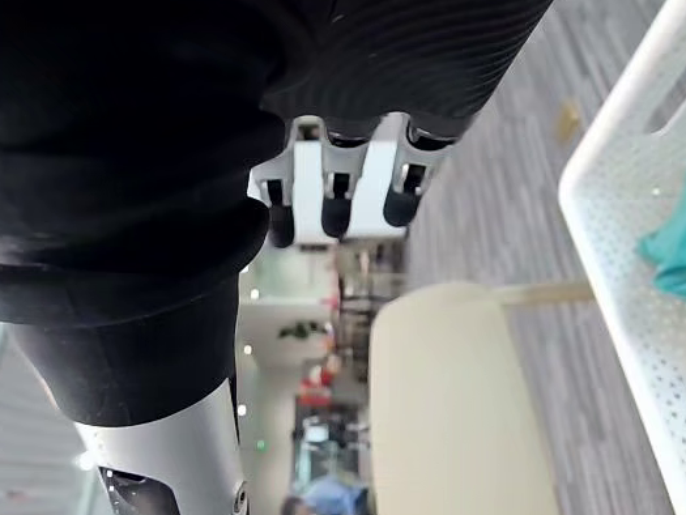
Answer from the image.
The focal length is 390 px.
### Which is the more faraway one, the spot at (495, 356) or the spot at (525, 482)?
spot at (495, 356)

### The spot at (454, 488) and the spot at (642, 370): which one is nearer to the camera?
spot at (642, 370)

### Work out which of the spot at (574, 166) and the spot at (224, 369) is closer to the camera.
spot at (224, 369)

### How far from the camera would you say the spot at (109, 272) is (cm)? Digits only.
4.8

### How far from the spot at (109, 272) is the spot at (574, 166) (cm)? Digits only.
46.5

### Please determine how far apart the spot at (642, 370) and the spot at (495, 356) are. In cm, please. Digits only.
21.4

